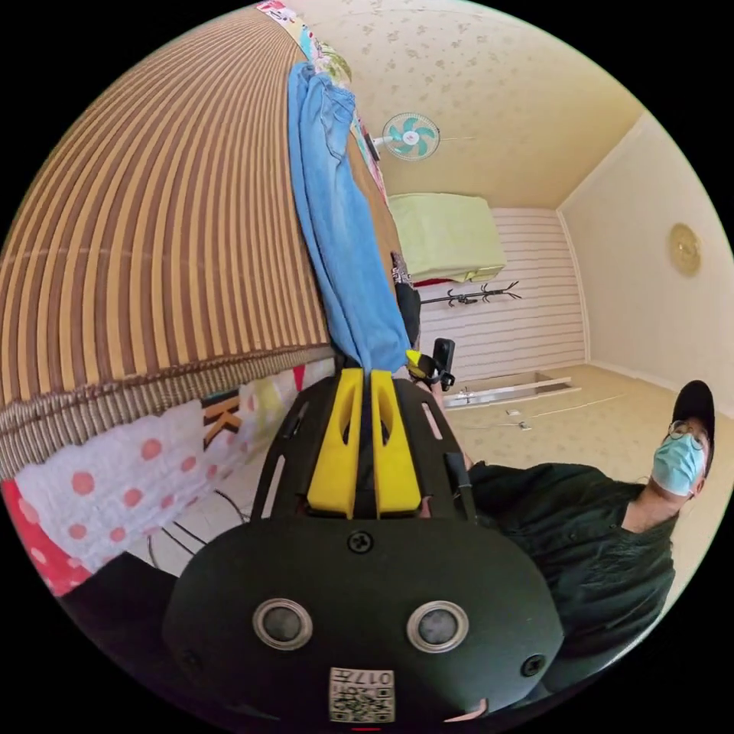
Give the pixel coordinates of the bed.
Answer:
(152, 230)

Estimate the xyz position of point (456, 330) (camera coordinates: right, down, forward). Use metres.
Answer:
(1.053, -0.541, 2.493)

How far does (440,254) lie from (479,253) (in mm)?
465

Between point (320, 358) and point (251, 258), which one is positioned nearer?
point (251, 258)

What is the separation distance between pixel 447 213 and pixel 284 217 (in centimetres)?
251.0

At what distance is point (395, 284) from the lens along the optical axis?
0.93 m

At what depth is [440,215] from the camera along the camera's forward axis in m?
1.88

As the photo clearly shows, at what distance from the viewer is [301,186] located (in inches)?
6.68

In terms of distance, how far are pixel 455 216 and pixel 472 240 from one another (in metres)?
0.33

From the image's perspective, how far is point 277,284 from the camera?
0.15 metres

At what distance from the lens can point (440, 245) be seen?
1.96m

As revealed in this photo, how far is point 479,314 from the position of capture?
7.812ft

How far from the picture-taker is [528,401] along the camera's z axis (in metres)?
1.68

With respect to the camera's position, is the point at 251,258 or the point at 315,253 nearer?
the point at 251,258

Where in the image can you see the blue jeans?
[337, 230]

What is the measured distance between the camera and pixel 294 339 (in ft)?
0.55

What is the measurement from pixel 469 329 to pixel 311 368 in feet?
8.67

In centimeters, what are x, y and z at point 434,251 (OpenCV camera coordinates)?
(66.5, -128.0, 198.5)

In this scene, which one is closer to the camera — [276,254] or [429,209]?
[276,254]
